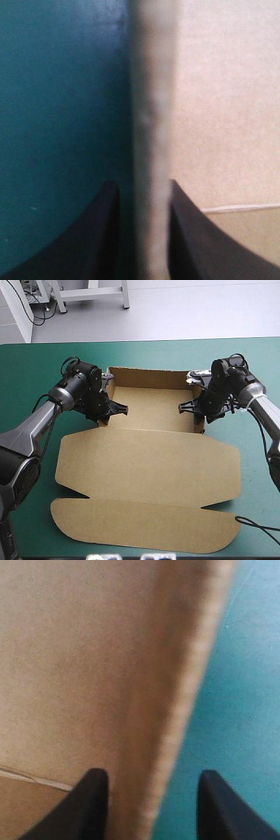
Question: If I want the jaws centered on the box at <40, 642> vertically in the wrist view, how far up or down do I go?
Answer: up 3.6 cm

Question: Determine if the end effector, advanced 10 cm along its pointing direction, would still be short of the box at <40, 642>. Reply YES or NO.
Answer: NO

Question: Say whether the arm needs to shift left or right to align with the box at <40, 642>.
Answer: left

